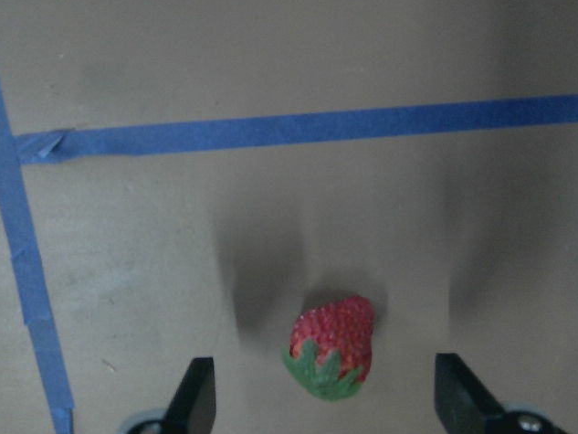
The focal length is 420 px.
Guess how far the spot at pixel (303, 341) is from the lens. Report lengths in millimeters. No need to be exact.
About 149 mm.
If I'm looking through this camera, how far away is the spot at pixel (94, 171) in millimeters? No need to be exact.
About 148 mm.
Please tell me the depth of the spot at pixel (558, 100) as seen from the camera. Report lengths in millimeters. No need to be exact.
About 155 mm.
